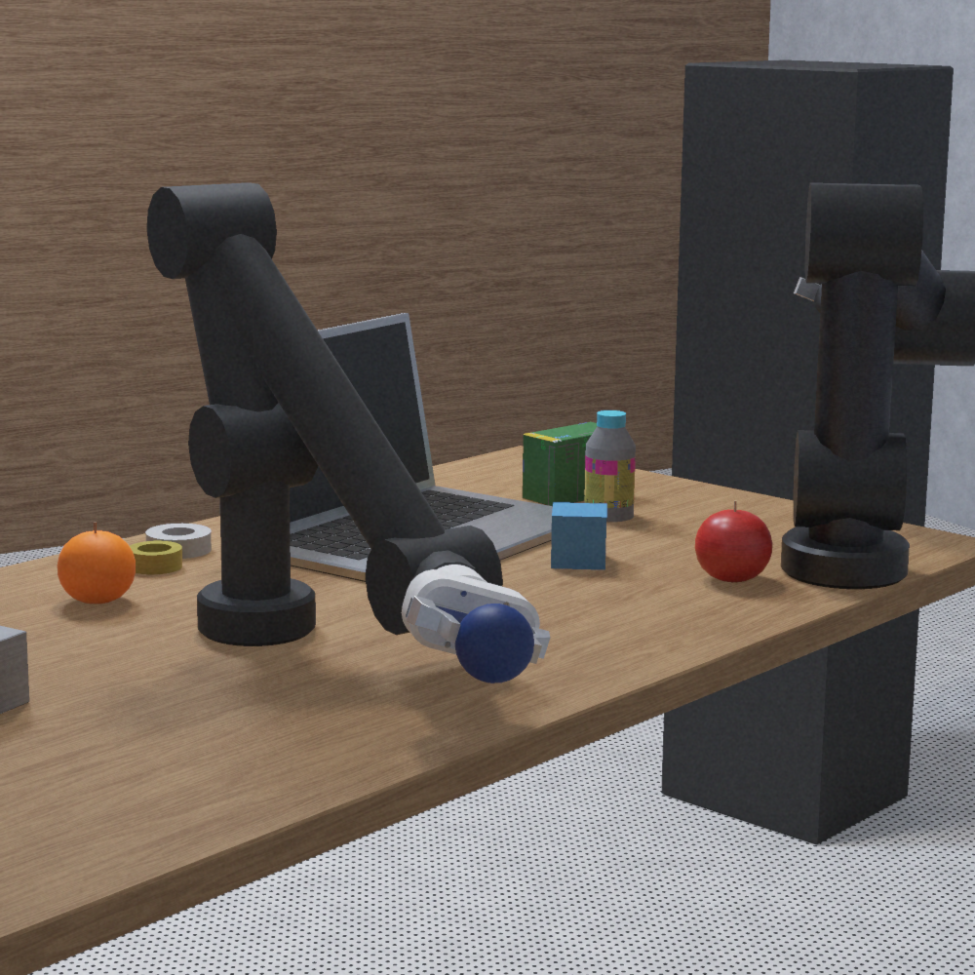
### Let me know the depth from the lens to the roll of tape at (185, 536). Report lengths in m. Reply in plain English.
From the lens, the roll of tape at (185, 536) is about 1.98 m away.

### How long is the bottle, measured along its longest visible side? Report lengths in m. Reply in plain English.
The maximum extent of the bottle is roughly 0.11 m.

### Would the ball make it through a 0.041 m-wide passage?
no

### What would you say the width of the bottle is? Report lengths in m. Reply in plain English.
The true width of the bottle is 0.05 m.

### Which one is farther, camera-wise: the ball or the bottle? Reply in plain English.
Between the ball and the bottle, the one lying at greater depth is the bottle.

